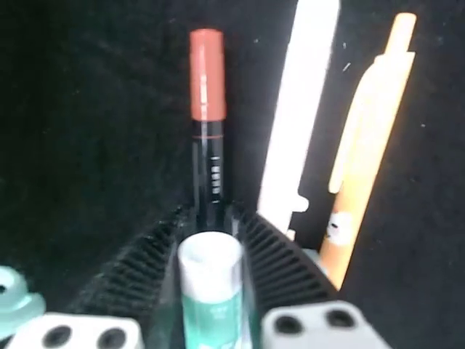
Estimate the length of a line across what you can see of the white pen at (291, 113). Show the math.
Real size ≈ 1.4 cm
Endpoints: (275, 111), (315, 117)
Size in pixels = sqrt((315 - 275)^2 + (117 - 111)^2) = 40 px
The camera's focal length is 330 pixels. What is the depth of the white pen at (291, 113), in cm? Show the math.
Distance = focal length * real size / size in pixels = 330 * 1.4 / 40 = 11.5 cm
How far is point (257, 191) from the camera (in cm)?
12.8
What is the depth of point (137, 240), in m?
0.104
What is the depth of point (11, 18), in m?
0.105
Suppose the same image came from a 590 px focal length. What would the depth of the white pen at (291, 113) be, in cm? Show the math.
Distance = focal length * real size / size in pixels = 590 * 1.4 / 40 = 20.6 cm
